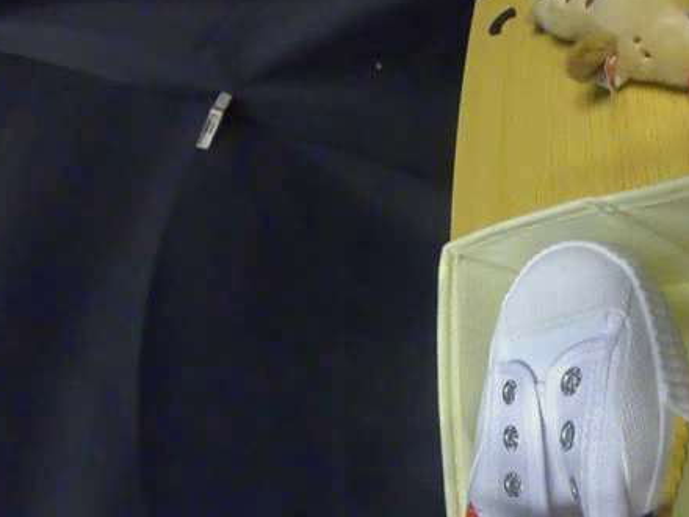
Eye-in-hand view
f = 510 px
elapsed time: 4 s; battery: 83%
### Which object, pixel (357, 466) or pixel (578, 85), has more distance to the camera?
Pixel (357, 466)

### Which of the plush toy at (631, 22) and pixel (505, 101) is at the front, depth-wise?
The plush toy at (631, 22)

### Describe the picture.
A white canvas shoe sits in a pale yellow bin on a wooden surface, with part of a plush toy above it and dark fabric filling the left side.

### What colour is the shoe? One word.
White

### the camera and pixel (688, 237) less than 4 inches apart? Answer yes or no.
No

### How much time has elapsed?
4 seconds have elapsed.

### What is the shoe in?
A pale yellow fabric bin.

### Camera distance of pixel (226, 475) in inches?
32.3 inches

